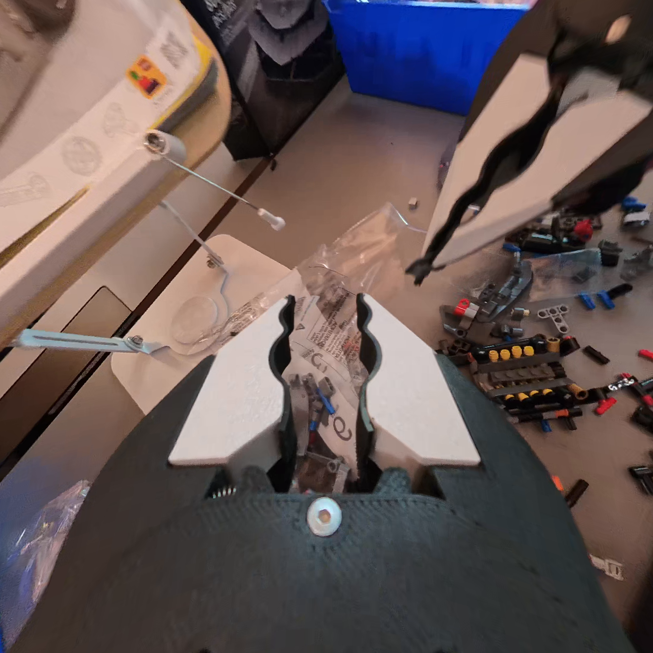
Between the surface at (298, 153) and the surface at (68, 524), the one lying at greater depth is the surface at (298, 153).
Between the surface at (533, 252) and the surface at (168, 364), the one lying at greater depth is the surface at (168, 364).
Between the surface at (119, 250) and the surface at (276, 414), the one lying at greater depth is the surface at (119, 250).
